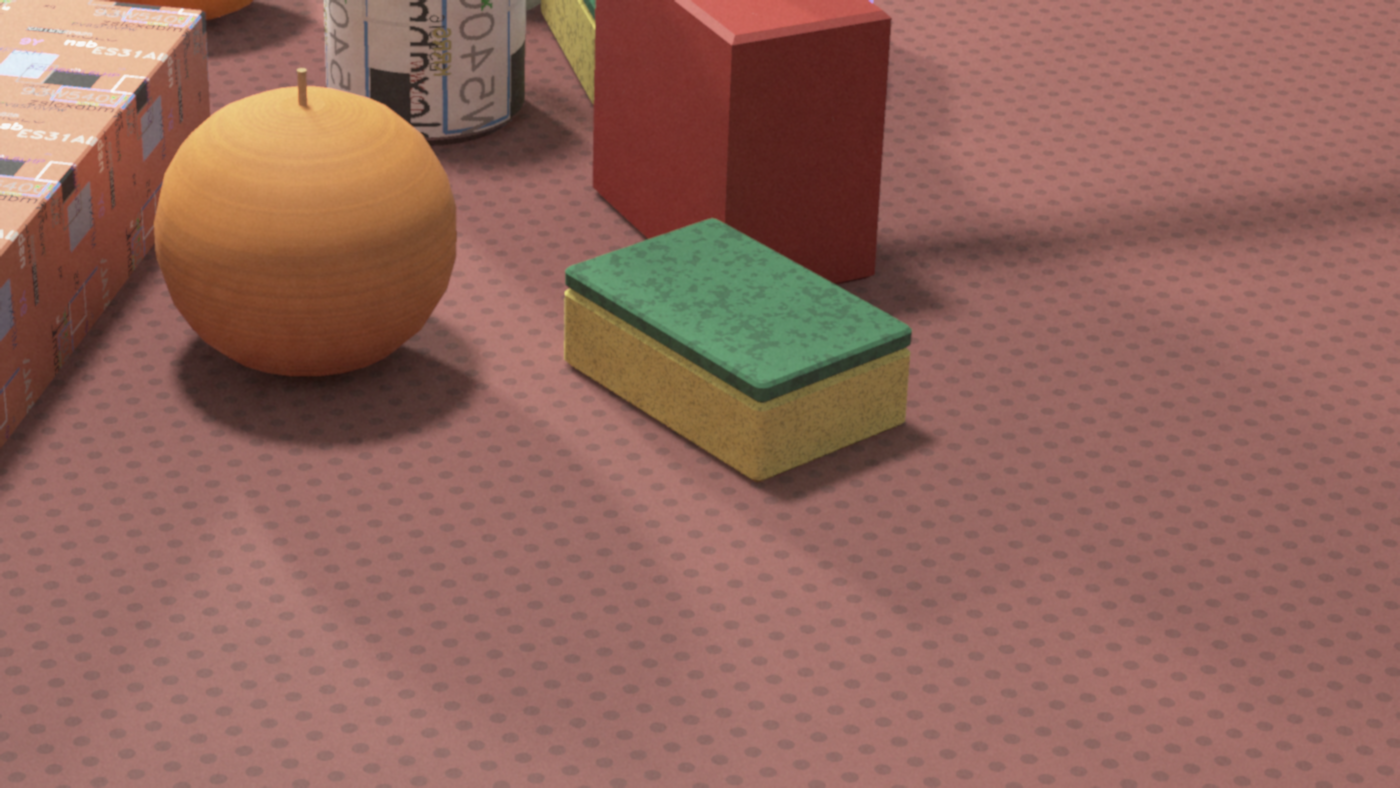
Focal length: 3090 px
So how far away from us is pixel (893, 61) in this picture, in inches? Round it.
43
Any idea how far the sponge at (737, 347) is from pixel (1167, 760), in inches? Round it.
7
How far is pixel (819, 335) from pixel (633, 36), in inches? Round it.
6
Which lies at the greater depth: pixel (1167, 760) or pixel (80, 326)?
pixel (80, 326)
Estimate depth: pixel (746, 437). Give it in inches. Round it.
32
